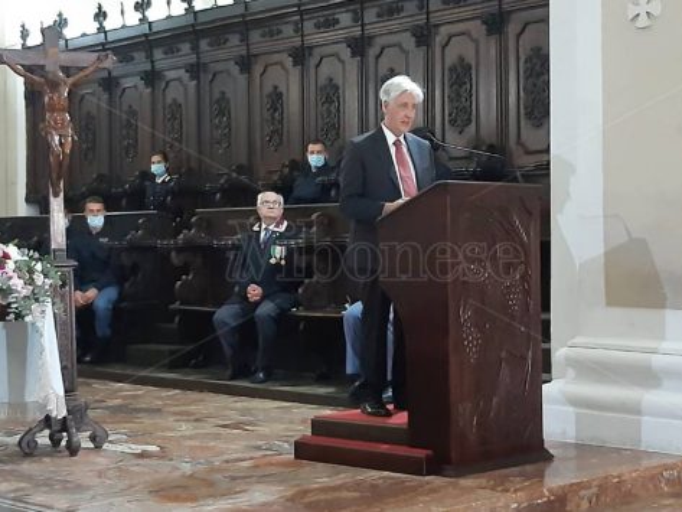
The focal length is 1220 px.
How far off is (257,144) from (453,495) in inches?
275

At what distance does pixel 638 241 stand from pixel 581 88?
805 millimetres

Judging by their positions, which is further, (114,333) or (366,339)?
(114,333)

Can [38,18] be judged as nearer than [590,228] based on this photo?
No

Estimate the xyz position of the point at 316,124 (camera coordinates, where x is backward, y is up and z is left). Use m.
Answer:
(-10.33, 1.11, 0.21)

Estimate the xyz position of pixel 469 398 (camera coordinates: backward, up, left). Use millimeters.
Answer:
(-4626, -541, -487)

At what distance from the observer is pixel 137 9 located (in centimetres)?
1185

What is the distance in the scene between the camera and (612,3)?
18.8 feet

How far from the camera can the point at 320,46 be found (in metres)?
10.2

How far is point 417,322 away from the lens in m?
4.68

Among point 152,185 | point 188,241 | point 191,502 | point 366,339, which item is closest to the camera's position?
point 191,502

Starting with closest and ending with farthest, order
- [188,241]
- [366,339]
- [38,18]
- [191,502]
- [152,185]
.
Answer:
[191,502], [366,339], [188,241], [152,185], [38,18]

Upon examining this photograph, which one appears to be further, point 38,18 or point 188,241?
point 38,18

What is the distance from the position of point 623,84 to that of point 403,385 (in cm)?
177

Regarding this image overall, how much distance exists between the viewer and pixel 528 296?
4.90m

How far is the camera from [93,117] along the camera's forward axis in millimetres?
12549

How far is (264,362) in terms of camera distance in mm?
8273

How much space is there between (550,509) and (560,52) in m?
2.48

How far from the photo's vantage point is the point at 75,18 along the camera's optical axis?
13316 millimetres

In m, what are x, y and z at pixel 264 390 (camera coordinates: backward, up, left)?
(-7.90, -0.87, 0.49)

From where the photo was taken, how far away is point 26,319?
5516 millimetres

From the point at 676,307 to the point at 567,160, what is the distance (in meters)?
0.92

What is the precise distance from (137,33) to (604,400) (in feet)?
24.6
